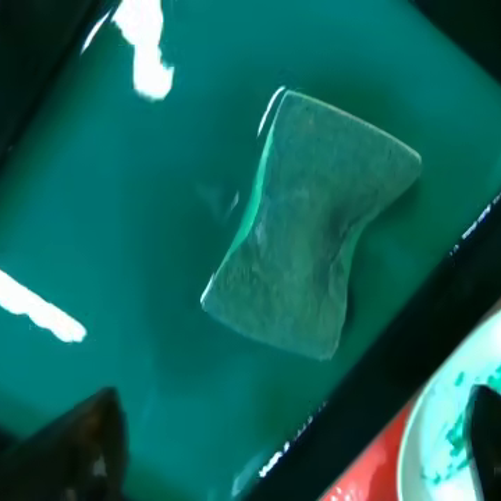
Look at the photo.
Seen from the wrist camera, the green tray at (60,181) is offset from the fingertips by 4 in left.
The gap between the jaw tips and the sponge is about 3 in.
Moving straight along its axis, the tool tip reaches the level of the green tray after 4 in.
